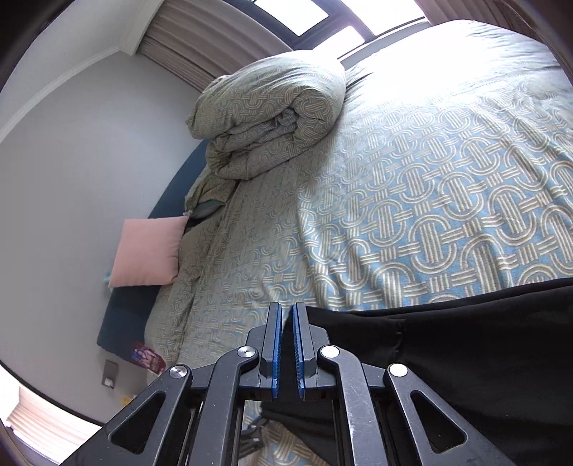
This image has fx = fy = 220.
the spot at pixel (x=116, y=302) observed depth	855 millimetres.
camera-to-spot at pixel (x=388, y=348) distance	211 millimetres.
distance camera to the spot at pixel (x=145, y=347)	725 millimetres.
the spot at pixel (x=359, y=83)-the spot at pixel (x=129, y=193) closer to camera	The spot at pixel (x=359, y=83).
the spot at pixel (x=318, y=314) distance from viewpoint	301 millimetres.
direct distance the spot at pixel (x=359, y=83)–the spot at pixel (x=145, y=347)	1438 millimetres.
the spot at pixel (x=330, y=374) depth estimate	72 millimetres.
